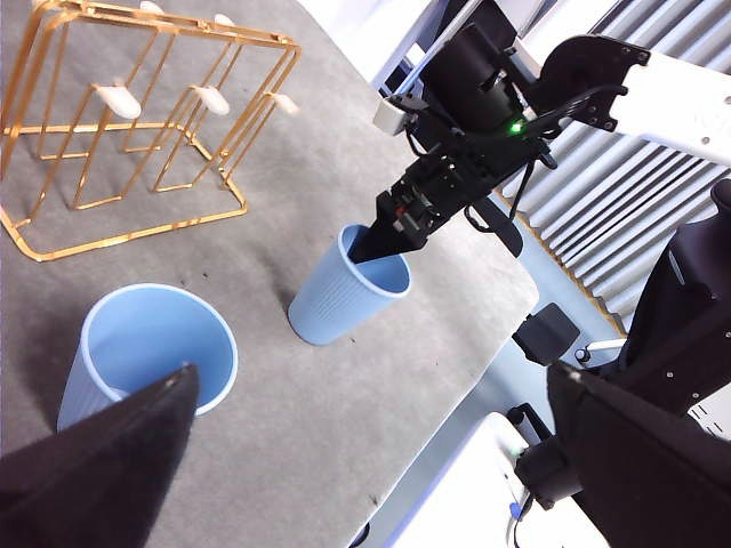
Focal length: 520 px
the blue cup at x=344, y=291 offset from fingertips along pointing direction ... 30.0 cm
lateral correction for the blue cup at x=344, y=291 ... left by 2.6 cm
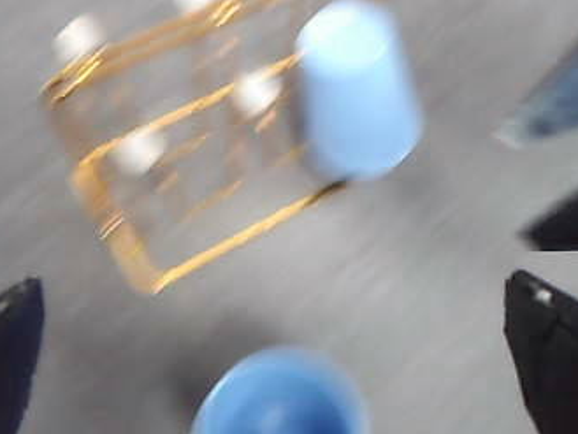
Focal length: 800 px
the blue cup at x=361, y=111 offset from fingertips along pointing direction ... 38.2 cm
lateral correction for the blue cup at x=361, y=111 ... right by 5.7 cm
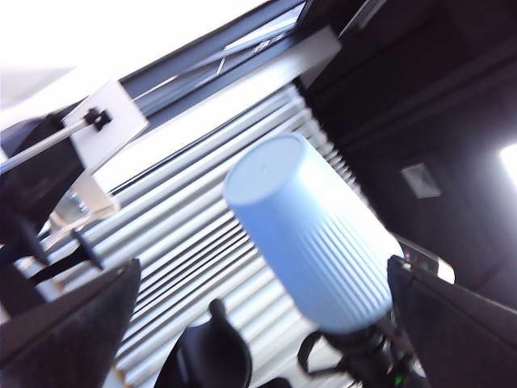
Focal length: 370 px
the blue ribbed cup offset from fingertips along pointing direction ... 9.5 cm
lateral correction for the blue ribbed cup ... right by 4.0 cm
